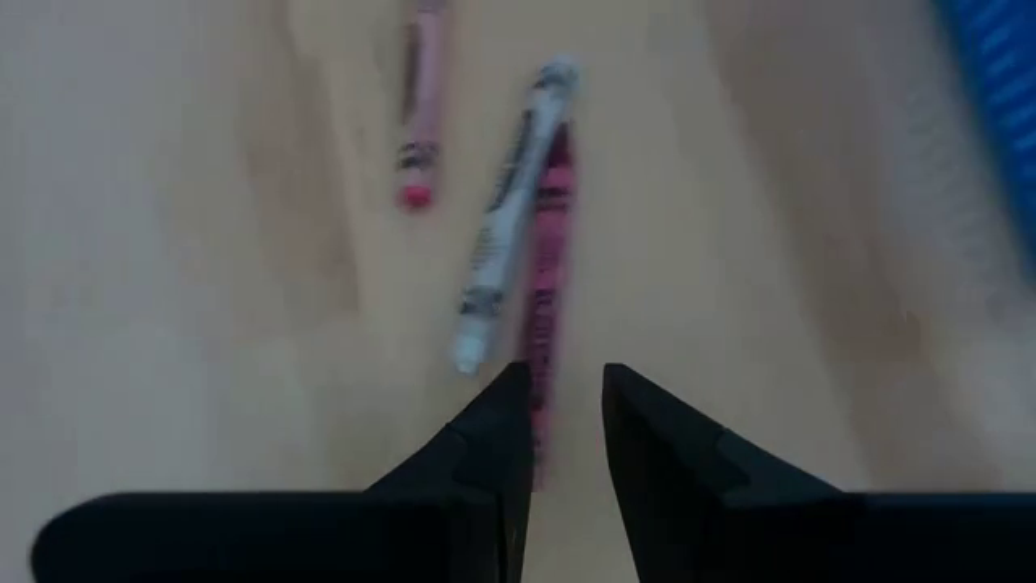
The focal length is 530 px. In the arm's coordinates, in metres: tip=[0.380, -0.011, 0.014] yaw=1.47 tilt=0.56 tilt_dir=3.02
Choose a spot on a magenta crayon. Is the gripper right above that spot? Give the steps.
Magenta crayon: at (547, 284)
Spot straight below the gripper: (564, 387)
Offset right in the image: about -0.004 m
Offset up in the image: about 0.025 m
Image right, in the arm's axes = (cos(yaw), sin(yaw)) = (cos(1.47), sin(1.47)) = (0.101, 0.995)
Image up, in the arm's axes = (-sin(yaw), cos(yaw)) = (-0.995, 0.101)
Move = offset right * image right + offset up * image up = -0.004 * (0.101, 0.995) + 0.025 * (-0.995, 0.101) = (-0.025, -0.001) m
Goal = tip + move = (0.380, -0.011) + (-0.025, -0.001) = (0.355, -0.012) m
Length of the move = sqrt((-0.025)^2 + (-0.001)^2) = 0.025 m
Lined up (within 0.02 m)? 0.025 >= 0.02, so no
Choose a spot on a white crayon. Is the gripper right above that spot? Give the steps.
White crayon: at (510, 219)
Spot straight below the gripper: (564, 387)
Offset right in the image: about -0.013 m
Offset up in the image: about 0.040 m
Image right, in the arm's axes = (cos(yaw), sin(yaw)) = (cos(1.47), sin(1.47)) = (0.101, 0.995)
Image up, in the arm's axes = (-sin(yaw), cos(yaw)) = (-0.995, 0.101)
Move = offset right * image right + offset up * image up = -0.013 * (0.101, 0.995) + 0.040 * (-0.995, 0.101) = (-0.041, -0.009) m
Goal = tip + move = (0.380, -0.011) + (-0.041, -0.009) = (0.339, -0.020) m
Length of the move = sqrt((-0.041)^2 + (-0.009)^2) = 0.042 m
Lined up (within 0.02 m)? 0.042 >= 0.02, so no
